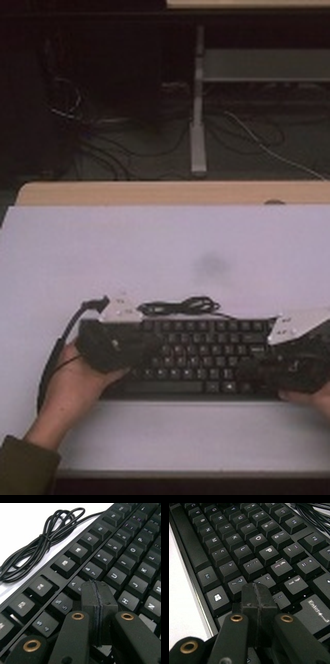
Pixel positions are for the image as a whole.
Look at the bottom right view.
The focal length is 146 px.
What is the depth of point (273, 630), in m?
0.072
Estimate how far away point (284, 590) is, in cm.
11.3
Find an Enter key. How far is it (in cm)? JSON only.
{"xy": [318, 611], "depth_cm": 9.9}
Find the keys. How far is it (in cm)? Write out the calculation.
Position in the image: (254, 566)
Endpoints: (243, 574), (261, 564)
Size in the image = √((261 − 243)² + (574 − 564)²) = 21 px
Real size ≈ 1.8 cm
Depth = focal length × real size / size in the image = 146 × 1.8 / 21 = 12.5 cm
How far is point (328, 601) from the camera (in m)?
0.102
